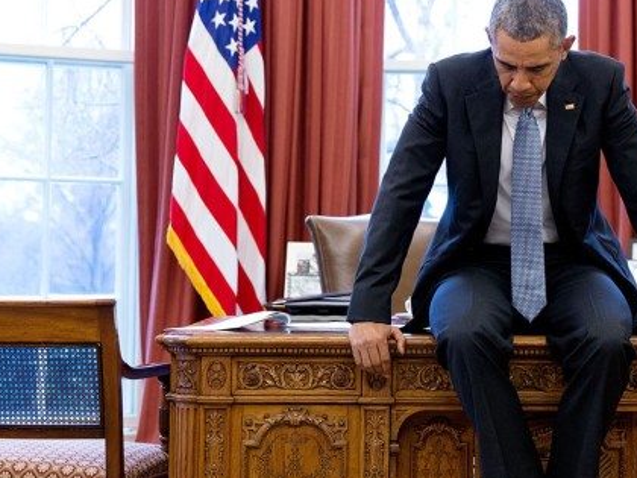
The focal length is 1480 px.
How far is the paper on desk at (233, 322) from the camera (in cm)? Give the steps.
Opposite edges: (192, 328), (288, 315)
Actual span ≈ 23.6 cm
Apparent span = √((288 − 192)² + (328 − 315)²) = 97 px
Depth = focal length × actual span / apparent span = 1480 × 23.6 / 97 = 360.1 cm
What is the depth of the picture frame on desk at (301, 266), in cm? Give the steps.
Opposite edges: (301, 241), (301, 296)
Actual span ≈ 21.1 cm
Apparent span = 296 − 241 = 55 px
Depth = focal length × actual span / apparent span = 1480 × 21.1 / 55 = 567.8 cm
